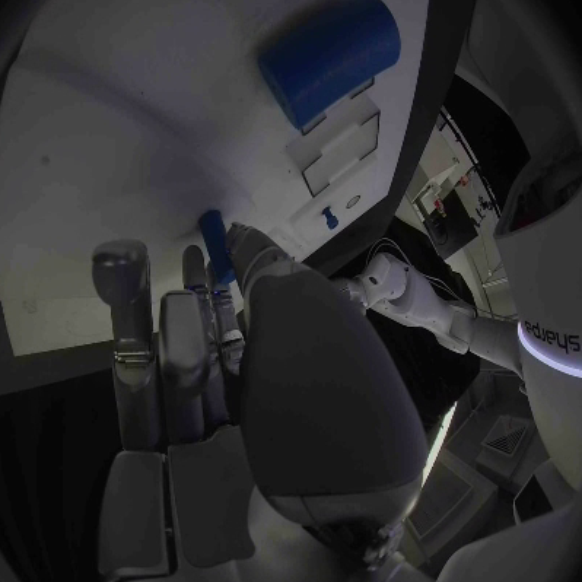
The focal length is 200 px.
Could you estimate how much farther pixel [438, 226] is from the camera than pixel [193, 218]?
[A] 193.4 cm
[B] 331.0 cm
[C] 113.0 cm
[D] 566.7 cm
[C]
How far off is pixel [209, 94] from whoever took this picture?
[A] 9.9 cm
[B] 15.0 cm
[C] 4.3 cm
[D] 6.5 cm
[D]
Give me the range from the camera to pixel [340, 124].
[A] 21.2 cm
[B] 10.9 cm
[B]
